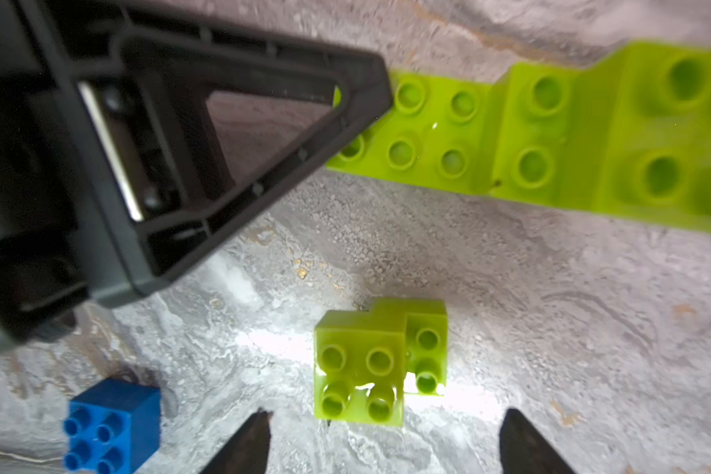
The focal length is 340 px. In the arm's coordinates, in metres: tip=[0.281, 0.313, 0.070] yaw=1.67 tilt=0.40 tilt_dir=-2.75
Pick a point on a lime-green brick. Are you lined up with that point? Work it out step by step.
Lime-green brick: pixel (384, 345)
Going straight down, the gripper lands at: (388, 394)
Gap right in the picture ≈ -0.001 m
Gap up in the picture ≈ 0.015 m
Picture right, in the arm's axes = (cos(yaw), sin(yaw)) = (cos(1.67), sin(1.67)) = (-0.099, 0.995)
Picture up, in the arm's axes = (-sin(yaw), cos(yaw)) = (-0.995, -0.099)
Move = gap right · picture right + gap up · picture up = -0.001 · (-0.099, 0.995) + 0.015 · (-0.995, -0.099) = (-0.015, -0.002) m
Target = tip + move = (0.281, 0.313) + (-0.015, -0.002) = (0.266, 0.311) m
Length of the move = √((-0.015)² + (-0.002)²) = 0.015 m
Lined up (within 0.02 m)? 0.015 < 0.02, so yes
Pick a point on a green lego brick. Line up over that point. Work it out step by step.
Green lego brick: pixel (645, 137)
Going straight down, the gripper lands at: (388, 394)
Gap right in the picture ≈ 0.052 m
Gap up in the picture ≈ 0.070 m
Picture right, in the arm's axes = (cos(yaw), sin(yaw)) = (cos(1.67), sin(1.67)) = (-0.099, 0.995)
Picture up, in the arm's axes = (-sin(yaw), cos(yaw)) = (-0.995, -0.099)
Move = gap right · picture right + gap up · picture up = 0.052 · (-0.099, 0.995) + 0.070 · (-0.995, -0.099) = (-0.075, 0.045) m
Target = tip + move = (0.281, 0.313) + (-0.075, 0.045) = (0.206, 0.358) m
Length of the move = √((-0.075)² + 0.045²) = 0.087 m
Lined up to begin with (within 0.02 m)? 0.087 ≥ 0.02, so no
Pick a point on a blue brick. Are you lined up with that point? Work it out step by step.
Blue brick: pixel (113, 414)
Going straight down, the gripper lands at: (388, 394)
Gap right in the picture ≈ -0.129 m
Gap up in the picture ≈ -0.031 m
Picture right, in the arm's axes = (cos(yaw), sin(yaw)) = (cos(1.67), sin(1.67)) = (-0.099, 0.995)
Picture up, in the arm's axes = (-sin(yaw), cos(yaw)) = (-0.995, -0.099)
Move = gap right · picture right + gap up · picture up = -0.129 · (-0.099, 0.995) + (-0.031) · (-0.995, -0.099) = (0.044, -0.125) m
Target = tip + move = (0.281, 0.313) + (0.044, -0.125) = (0.325, 0.188) m
Length of the move = √(0.044² + (-0.125)²) = 0.133 m
Lined up (within 0.02 m)? 0.133 ≥ 0.02, so no
